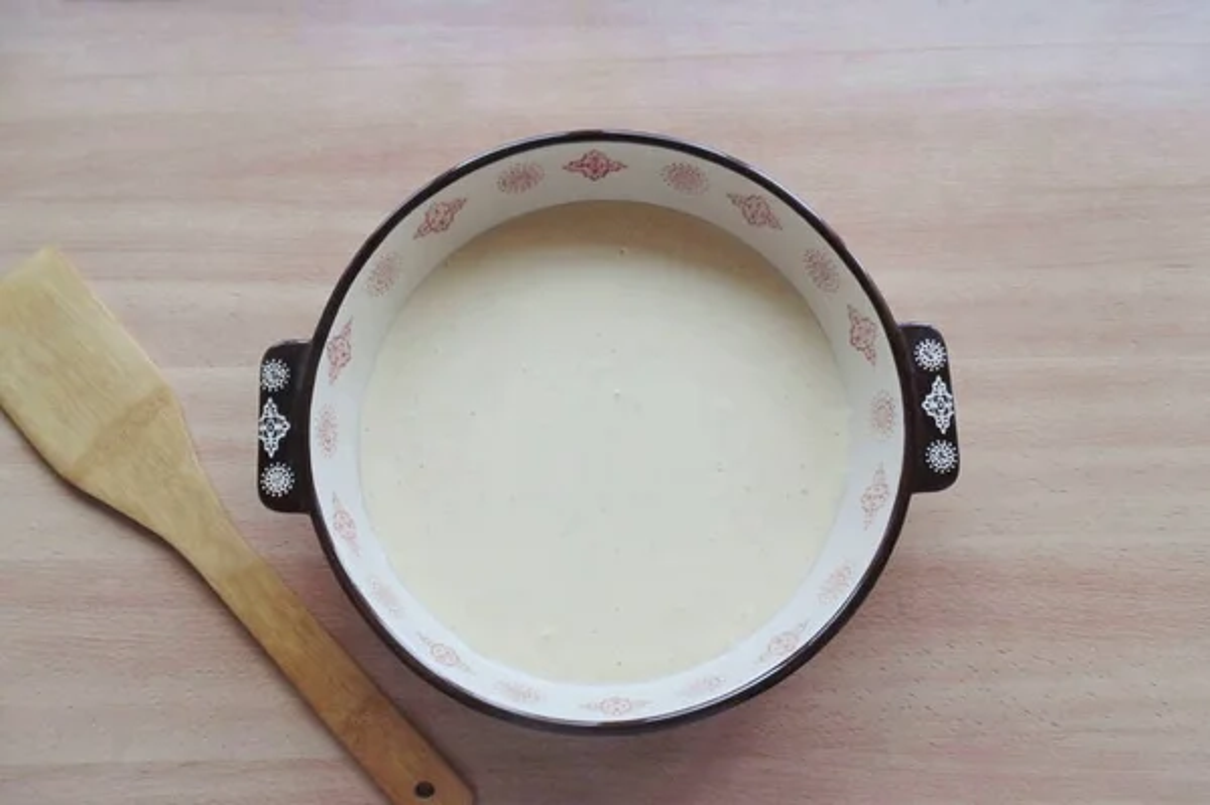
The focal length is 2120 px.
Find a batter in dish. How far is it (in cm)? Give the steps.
Location: (603, 440)
Edge pixels: (374, 525), (833, 364)
Span in the image = sqrt((833 - 374)**2 + (525 - 364)**2) = 486 px
Real span ~ 20.8 cm
Distance = focal length * real span / span in the image = 2120 * 20.8 / 486 = 90.7 cm
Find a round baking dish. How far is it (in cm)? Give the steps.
Location: (700, 192)
Edge pixels: (265, 410), (954, 422)
Span in the image = sqrt((954 - 265)**2 + (422 - 410)**2) = 689 px
Real span ~ 28.6 cm
Distance = focal length * real span / span in the image = 2120 * 28.6 / 689 = 88.0 cm
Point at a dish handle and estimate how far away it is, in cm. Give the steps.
Location: (283, 430)
Edge pixels: (283, 341), (283, 511)
Span in the image = 511 - 341 = 170 px
Real span ~ 6.8 cm
Distance = focal length * real span / span in the image = 2120 * 6.8 / 170 = 84.8 cm
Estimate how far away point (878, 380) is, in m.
0.886
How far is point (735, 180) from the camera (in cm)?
88.8
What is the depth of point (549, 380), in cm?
91.2
